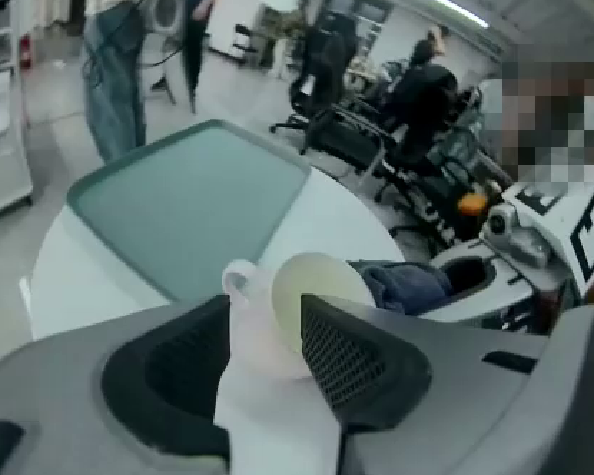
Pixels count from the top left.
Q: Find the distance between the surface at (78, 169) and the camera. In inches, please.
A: 31.9 in.
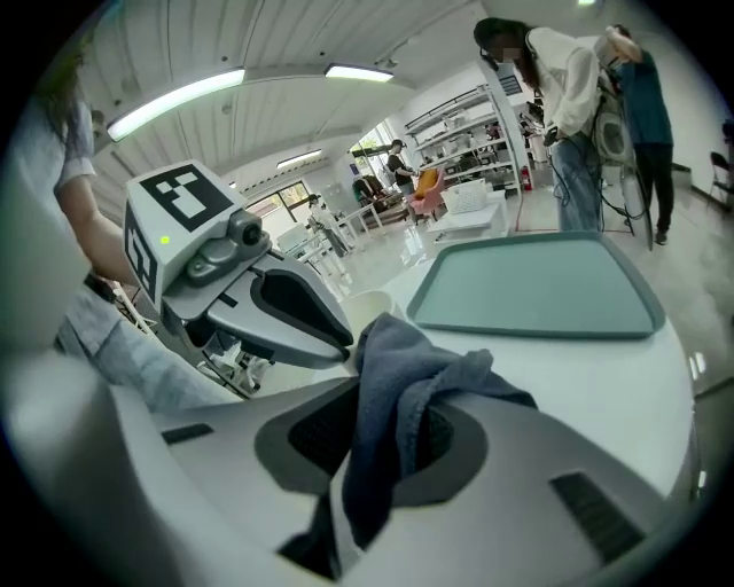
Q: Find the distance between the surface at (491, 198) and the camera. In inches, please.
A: 48.5 in.
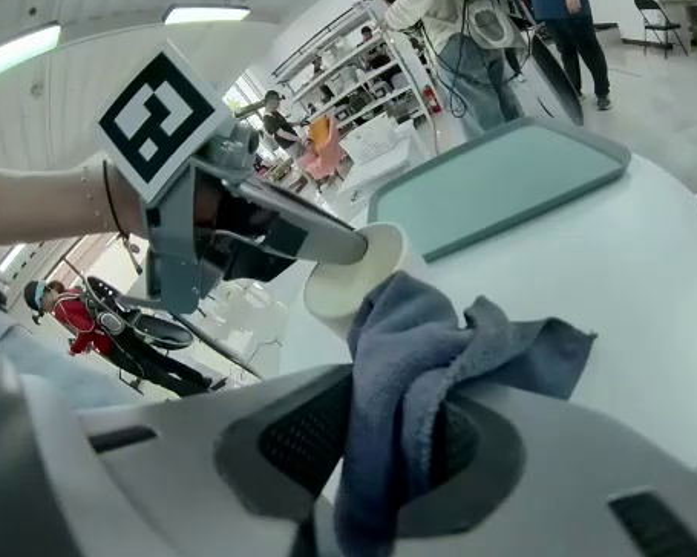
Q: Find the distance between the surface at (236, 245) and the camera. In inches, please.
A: 5.7 in.
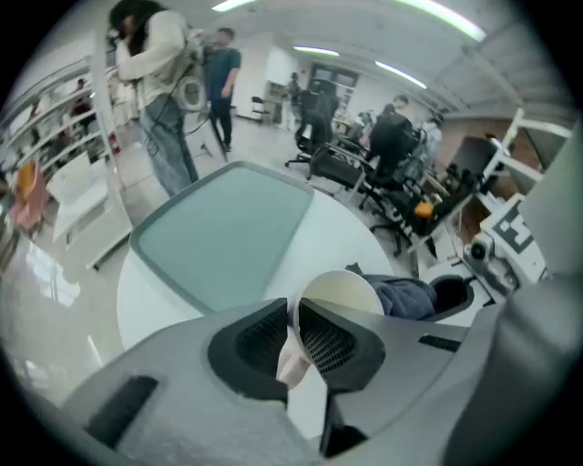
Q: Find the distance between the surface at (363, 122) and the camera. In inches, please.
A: 74.9 in.
